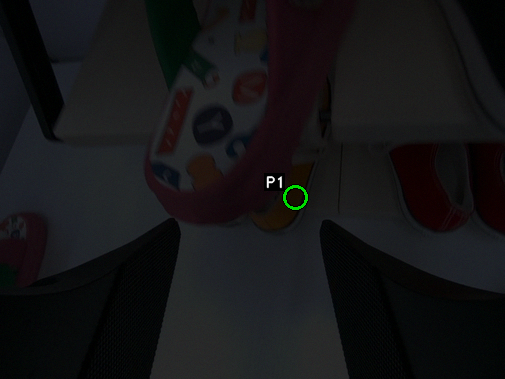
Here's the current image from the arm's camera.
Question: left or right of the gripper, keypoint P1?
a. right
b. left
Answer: a.

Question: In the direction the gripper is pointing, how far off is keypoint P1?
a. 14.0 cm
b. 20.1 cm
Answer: a.

